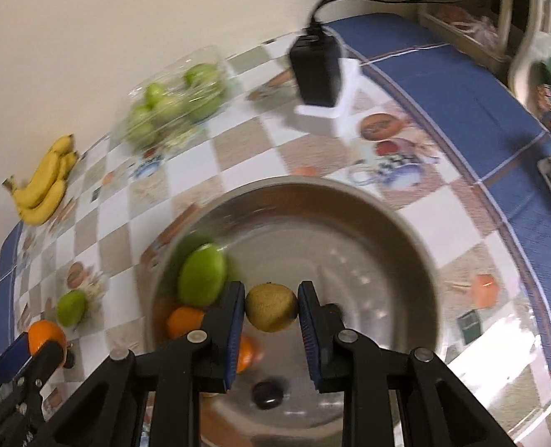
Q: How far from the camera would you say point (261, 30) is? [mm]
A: 351 mm
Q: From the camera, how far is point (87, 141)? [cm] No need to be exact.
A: 40 cm
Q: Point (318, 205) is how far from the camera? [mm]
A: 204 mm
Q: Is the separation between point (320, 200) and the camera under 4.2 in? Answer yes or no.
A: no
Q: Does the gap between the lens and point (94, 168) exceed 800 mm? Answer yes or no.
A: no
